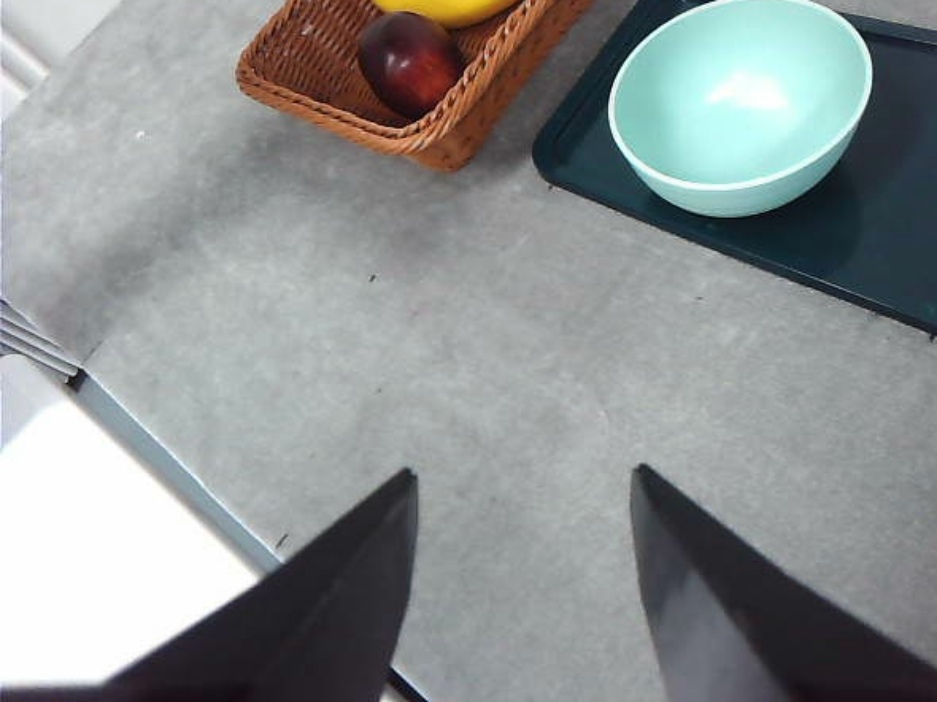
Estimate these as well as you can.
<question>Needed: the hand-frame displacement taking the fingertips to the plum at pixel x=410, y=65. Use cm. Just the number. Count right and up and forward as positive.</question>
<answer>-6.7, +5.8, +35.8</answer>
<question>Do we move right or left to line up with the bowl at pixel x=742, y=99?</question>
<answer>right</answer>
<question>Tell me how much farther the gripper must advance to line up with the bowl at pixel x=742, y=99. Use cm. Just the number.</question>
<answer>30.7</answer>
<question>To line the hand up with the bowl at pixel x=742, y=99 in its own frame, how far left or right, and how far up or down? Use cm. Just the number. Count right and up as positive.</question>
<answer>+12.1, +4.2</answer>
